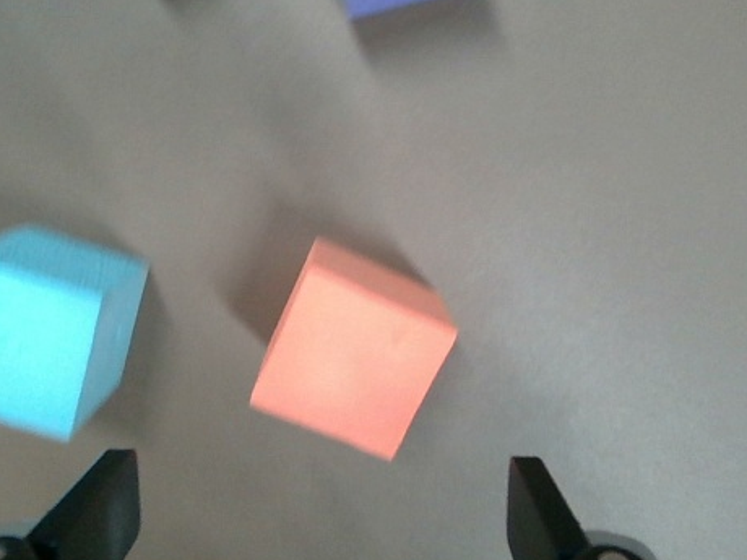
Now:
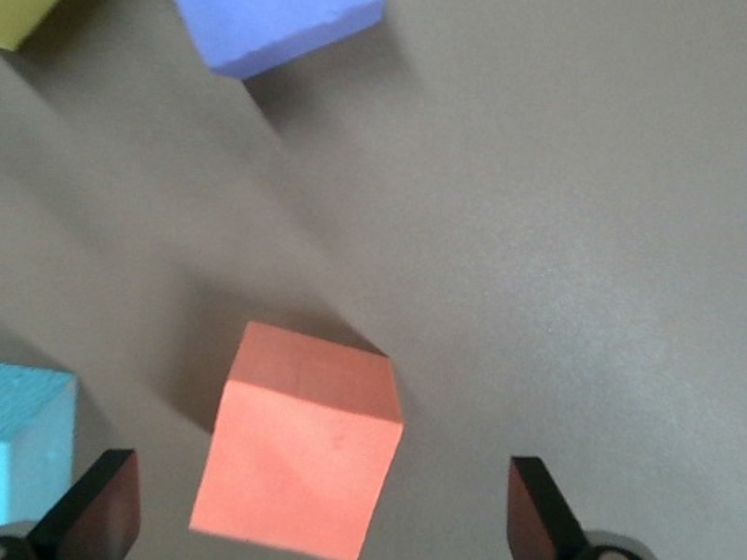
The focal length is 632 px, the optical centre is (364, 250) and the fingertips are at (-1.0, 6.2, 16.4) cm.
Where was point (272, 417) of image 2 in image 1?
[342, 306]
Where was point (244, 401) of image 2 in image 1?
[320, 288]
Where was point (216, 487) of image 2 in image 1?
[279, 367]
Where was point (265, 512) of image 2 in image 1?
[320, 396]
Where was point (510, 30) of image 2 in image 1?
[590, 12]
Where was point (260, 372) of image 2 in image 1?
[333, 269]
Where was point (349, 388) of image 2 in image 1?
[409, 298]
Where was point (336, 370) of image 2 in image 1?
[397, 283]
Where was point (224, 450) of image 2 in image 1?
[294, 332]
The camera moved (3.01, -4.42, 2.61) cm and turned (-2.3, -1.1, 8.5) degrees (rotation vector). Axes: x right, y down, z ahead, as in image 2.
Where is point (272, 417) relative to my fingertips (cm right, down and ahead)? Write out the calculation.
Same point in image 1: (342, 306)
Lens distortion: small
With the camera's turn undone = (342, 306) rotated by (2.3, 1.1, -8.5) degrees = (361, 282)
Shift in y = 282 − 417 = -135 px
Pixels from centre = 282 − 250 = 32 px
Depth = (focal length × move down − pixels from centre × move ahead) ÷ shift = (632 × (-4.42) − 32 × 2.61) ÷ (-135) = (-2793.44 − 83.52) ÷ (-135) = -2876.96 ÷ (-135) = 21.3 cm
Right of the camera = (x − centre x) × depth ÷ focal length = (272 − 364) × 21.3 ÷ 632 = -3.1 cm
Down from the camera = (y − centre y) × depth ÷ focal length = (417 − 250) × 21.3 ÷ 632 = 5.6 cm
Offset = (right, down, depth) − fingertips = (-3.1, 5.6, 21.3) − (-1.0, 6.2, 16.4) = (-2.1, -0.6, 4.9) cm
Between the fingers? no
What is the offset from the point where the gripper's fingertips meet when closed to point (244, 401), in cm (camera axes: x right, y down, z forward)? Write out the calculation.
Same point in image 1: (320, 288)
Lens distortion: small
With the camera's turn undone = (320, 288) rotated by (2.3, 1.1, -8.5) degrees = (336, 268)
Shift in y = 268 − 401 = -133 px
Pixels from centre = 268 − 250 = 18 px
Depth = (focal length × move down − pixels from centre × move ahead) ÷ shift = (632 × (-4.42) − 18 × 2.61) ÷ (-133) = (-2793.44 − 46.98) ÷ (-133) = -2840.42 ÷ (-133) = 21.4 cm
Right of the camera = (x − centre x) × depth ÷ focal length = (244 − 364) × 21.4 ÷ 632 = -4.1 cm
Down from the camera = (y − centre y) × depth ÷ focal length = (401 − 250) × 21.4 ÷ 632 = 5.1 cm
Offset = (right, down, depth) − fingertips = (-4.1, 5.1, 21.4) − (-1.0, 6.2, 16.4) = (-3.1, -1.1, 5.0) cm
Between the fingers? no
